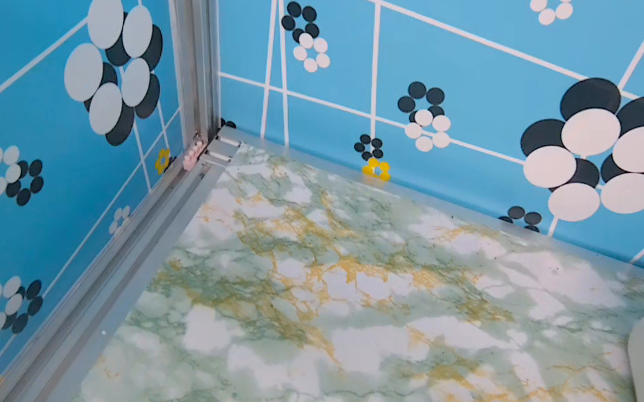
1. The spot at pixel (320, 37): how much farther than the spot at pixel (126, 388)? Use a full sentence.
Seen from the camera, the spot at pixel (320, 37) lies further off than the spot at pixel (126, 388) by about 13.3 cm.
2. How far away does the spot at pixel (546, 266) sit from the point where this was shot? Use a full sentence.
The depth of the spot at pixel (546, 266) is 52.0 cm.
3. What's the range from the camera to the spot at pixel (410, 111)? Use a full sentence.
From the look of it, the spot at pixel (410, 111) is 52.2 cm from the camera.
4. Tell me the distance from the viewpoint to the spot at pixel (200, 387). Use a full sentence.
The spot at pixel (200, 387) sits 37.7 cm from the camera.
